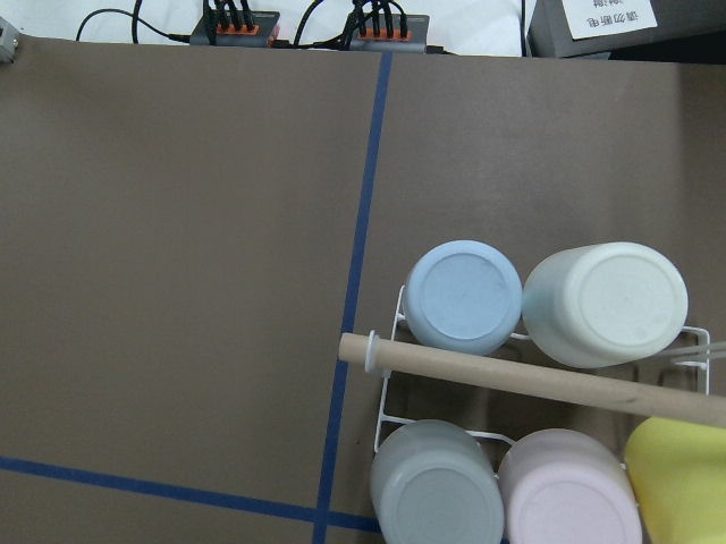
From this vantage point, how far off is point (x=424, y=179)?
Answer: approximately 44.8 centimetres
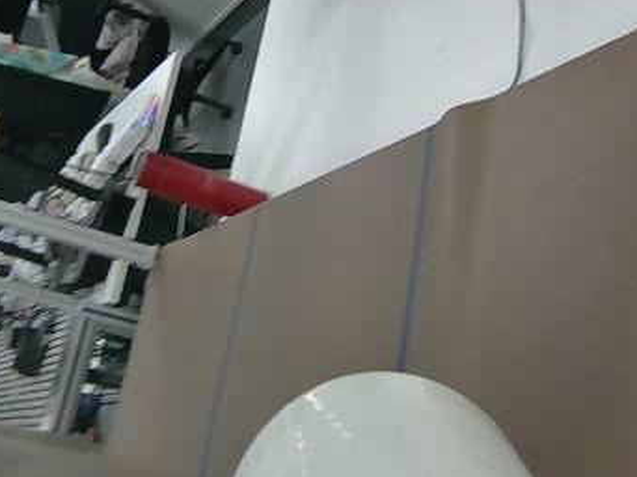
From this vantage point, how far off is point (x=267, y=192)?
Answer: approximately 147.6 centimetres
